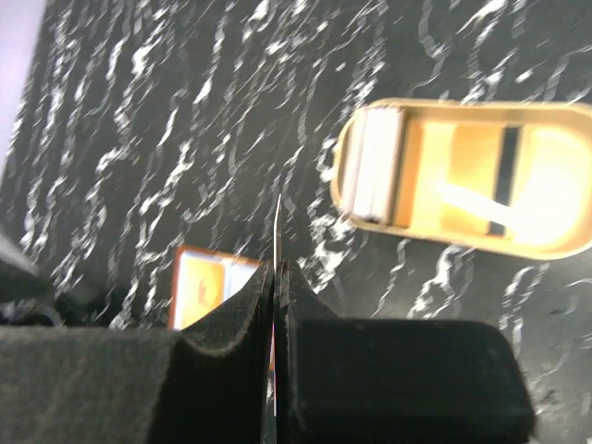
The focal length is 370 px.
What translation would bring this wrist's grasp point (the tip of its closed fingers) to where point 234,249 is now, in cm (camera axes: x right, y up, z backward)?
(-6.0, -0.9, -25.2)

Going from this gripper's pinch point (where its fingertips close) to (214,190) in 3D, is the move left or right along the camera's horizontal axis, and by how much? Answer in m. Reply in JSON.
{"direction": "left", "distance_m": 0.086}

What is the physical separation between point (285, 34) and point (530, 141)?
0.837 feet

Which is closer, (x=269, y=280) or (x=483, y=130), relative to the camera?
(x=269, y=280)

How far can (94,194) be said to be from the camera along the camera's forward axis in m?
0.51

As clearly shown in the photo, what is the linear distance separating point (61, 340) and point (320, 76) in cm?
36.5

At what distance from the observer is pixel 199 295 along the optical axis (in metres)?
0.41

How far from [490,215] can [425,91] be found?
4.71 inches

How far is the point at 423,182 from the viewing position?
30.9 cm

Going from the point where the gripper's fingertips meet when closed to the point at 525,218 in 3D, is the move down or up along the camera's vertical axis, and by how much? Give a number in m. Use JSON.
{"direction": "up", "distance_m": 0.022}

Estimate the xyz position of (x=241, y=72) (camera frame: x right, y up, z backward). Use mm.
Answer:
(-61, 169, -402)

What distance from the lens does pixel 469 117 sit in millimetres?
284

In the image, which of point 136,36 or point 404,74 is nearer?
point 404,74

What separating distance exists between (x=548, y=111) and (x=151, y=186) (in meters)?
0.42

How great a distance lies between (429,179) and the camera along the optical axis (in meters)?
0.31

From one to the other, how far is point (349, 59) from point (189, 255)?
26.9 centimetres

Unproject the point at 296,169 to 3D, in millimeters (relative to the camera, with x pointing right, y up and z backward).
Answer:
(0, 56, -369)

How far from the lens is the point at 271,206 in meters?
0.38

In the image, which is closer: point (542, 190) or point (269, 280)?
point (269, 280)

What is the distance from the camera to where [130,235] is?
47.7 cm

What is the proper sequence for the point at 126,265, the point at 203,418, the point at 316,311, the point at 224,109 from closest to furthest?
the point at 203,418 < the point at 316,311 < the point at 224,109 < the point at 126,265

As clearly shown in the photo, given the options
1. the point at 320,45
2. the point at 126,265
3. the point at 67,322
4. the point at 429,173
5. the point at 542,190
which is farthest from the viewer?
the point at 67,322

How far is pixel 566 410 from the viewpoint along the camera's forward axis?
265 mm

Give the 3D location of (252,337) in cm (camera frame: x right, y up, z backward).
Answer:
(-0.9, -2.2, -7.2)

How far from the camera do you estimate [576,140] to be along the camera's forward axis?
0.26 meters

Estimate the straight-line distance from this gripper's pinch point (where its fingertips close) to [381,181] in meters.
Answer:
0.15

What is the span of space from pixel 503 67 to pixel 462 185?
0.10 meters
